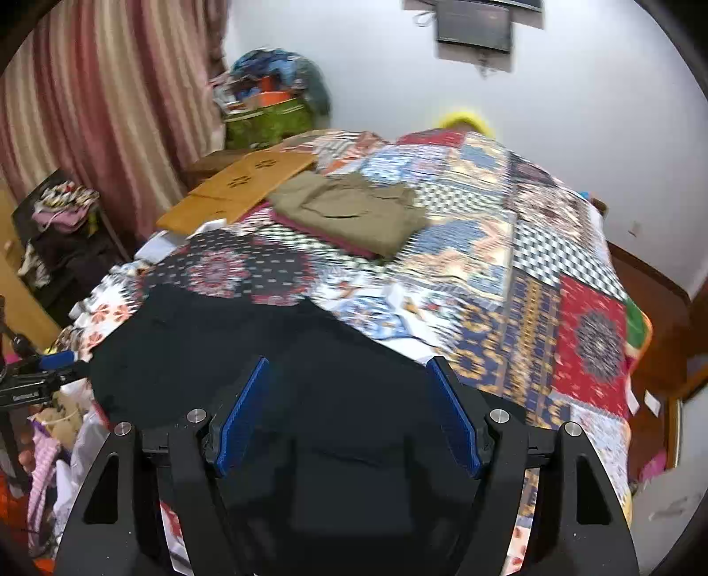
**Who's farther from the camera here, the spot at pixel (169, 312) or the spot at pixel (251, 179)?**
the spot at pixel (251, 179)

**Find the depth of the spot at pixel (334, 297).**
approx. 0.363 m

**In this picture, how far from the camera is the spot at pixel (391, 126)?**
approx. 1.451 m

**State how much farther from the camera the spot at pixel (253, 95) is than the spot at pixel (282, 202).**
approx. 0.809 m

**What's the camera's distance to the spot at pixel (351, 383)?**
approx. 0.201 m

